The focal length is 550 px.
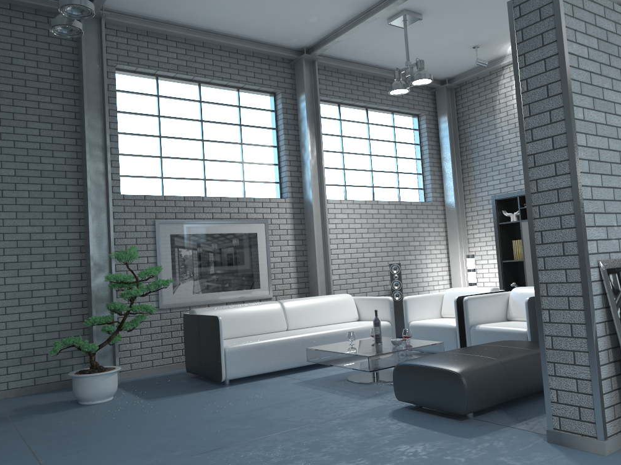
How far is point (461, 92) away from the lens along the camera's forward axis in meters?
9.07

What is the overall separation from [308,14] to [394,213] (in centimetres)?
330

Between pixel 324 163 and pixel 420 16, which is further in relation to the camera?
pixel 324 163

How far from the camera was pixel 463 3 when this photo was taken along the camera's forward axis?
6389mm

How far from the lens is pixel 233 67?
705cm

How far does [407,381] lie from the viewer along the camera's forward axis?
384cm

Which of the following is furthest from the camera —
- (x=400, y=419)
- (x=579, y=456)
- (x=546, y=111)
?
(x=400, y=419)

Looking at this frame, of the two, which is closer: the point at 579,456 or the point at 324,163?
the point at 579,456

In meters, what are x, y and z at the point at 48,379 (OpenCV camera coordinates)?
(-2.62, 1.47, 5.49)

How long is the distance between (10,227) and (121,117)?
1.77 meters

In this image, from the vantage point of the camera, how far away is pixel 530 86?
3075 mm

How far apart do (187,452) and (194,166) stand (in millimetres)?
4228

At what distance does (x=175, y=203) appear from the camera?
6432 millimetres

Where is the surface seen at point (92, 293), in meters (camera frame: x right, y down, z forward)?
(-2.19, 0.61, 5.53)

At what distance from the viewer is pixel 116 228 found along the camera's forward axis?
19.7 ft

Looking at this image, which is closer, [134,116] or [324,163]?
[134,116]

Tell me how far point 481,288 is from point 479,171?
3171mm

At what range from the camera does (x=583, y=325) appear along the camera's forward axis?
285 cm

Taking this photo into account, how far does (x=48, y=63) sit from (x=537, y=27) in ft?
16.1

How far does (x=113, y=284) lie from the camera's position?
4923 mm

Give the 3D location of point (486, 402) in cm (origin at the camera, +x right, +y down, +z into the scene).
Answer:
(113, 109, 354)

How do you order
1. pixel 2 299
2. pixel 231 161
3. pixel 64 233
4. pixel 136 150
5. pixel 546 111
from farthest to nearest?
1. pixel 231 161
2. pixel 136 150
3. pixel 64 233
4. pixel 2 299
5. pixel 546 111

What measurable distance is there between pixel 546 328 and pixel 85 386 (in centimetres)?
371
